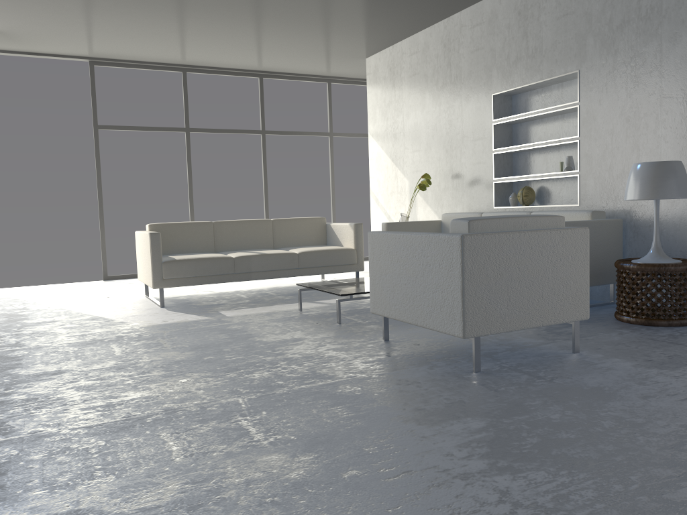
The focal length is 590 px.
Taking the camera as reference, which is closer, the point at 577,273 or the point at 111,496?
the point at 111,496

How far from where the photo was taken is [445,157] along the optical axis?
229 inches

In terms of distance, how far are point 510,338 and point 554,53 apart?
2509 mm

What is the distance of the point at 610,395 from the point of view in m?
2.18

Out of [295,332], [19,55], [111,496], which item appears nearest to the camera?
[111,496]

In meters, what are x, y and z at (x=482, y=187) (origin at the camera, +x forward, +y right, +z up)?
(5.35, 1.25, 0.63)

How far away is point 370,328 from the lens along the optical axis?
3.55m

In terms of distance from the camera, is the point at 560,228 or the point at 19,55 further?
the point at 19,55

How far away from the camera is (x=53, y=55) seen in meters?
6.43

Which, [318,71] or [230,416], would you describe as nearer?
[230,416]

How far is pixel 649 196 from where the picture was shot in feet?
11.0

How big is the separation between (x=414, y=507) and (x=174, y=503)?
1.94 ft

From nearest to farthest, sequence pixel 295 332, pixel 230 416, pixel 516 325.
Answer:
pixel 230 416 → pixel 516 325 → pixel 295 332

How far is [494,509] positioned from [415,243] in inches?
59.7

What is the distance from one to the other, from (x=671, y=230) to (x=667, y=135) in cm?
60

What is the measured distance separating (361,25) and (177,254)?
2823 millimetres

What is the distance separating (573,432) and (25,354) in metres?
2.76

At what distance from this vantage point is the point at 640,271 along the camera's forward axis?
3369mm

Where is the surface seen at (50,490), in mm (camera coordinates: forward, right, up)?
(1564, -770, -613)

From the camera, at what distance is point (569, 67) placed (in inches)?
173

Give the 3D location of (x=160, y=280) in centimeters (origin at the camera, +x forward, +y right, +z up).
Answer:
(464, -143, -18)

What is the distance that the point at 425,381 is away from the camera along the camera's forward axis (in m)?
2.44

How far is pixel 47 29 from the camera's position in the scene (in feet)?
18.3
